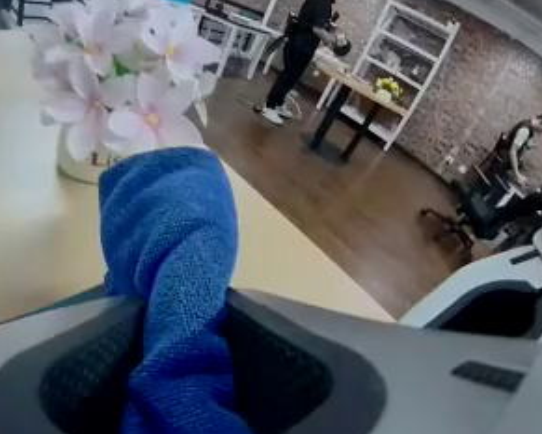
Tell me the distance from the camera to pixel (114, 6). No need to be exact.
154 mm
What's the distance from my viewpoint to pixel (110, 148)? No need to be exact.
169 mm
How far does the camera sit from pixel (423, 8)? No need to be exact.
3559 mm
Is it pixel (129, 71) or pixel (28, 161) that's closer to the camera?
pixel (129, 71)
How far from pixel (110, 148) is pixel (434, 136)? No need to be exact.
4920 mm
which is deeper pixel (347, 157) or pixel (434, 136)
pixel (434, 136)
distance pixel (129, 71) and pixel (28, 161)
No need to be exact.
180 mm
